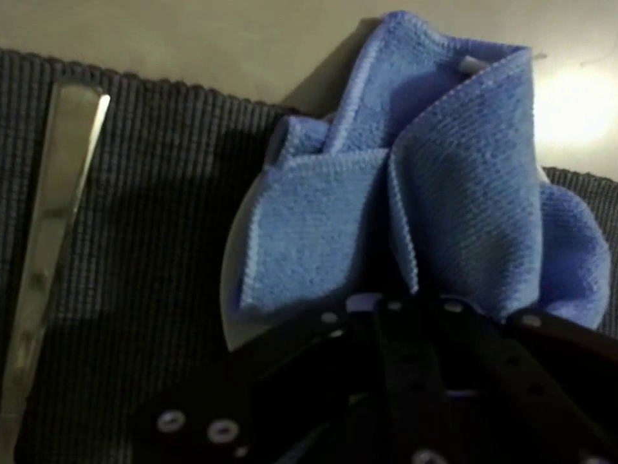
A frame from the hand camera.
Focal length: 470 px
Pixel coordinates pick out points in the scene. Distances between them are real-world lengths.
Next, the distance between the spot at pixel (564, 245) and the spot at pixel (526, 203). 3.0cm or so.
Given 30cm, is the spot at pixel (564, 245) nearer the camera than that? Yes.
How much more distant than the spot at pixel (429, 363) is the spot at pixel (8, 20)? 5.6cm, approximately.
